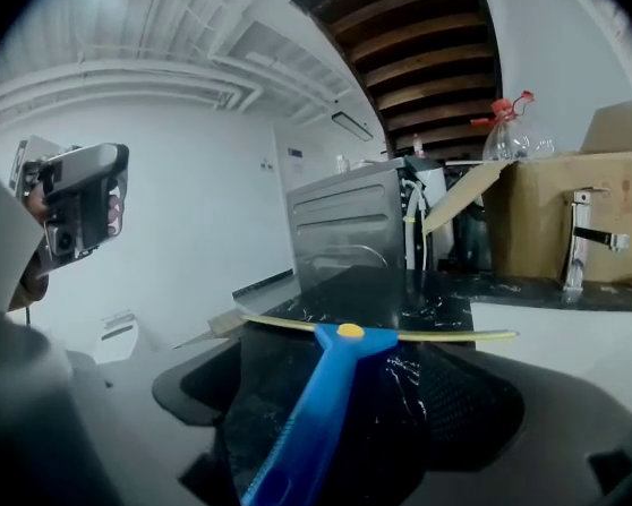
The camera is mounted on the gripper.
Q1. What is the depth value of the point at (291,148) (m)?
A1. 2.45

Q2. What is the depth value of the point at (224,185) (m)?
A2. 1.74

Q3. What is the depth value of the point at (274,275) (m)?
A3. 2.30

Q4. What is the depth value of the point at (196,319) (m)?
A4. 1.50

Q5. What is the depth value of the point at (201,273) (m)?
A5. 1.57

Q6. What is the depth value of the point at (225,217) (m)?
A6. 1.77

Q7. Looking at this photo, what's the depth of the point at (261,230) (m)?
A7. 2.12

